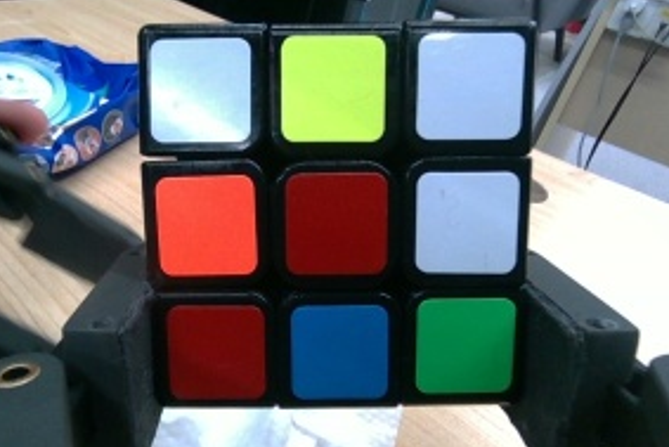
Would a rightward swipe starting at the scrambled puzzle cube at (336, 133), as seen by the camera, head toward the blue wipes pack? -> no
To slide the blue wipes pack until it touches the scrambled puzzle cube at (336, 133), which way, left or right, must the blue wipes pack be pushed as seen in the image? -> right
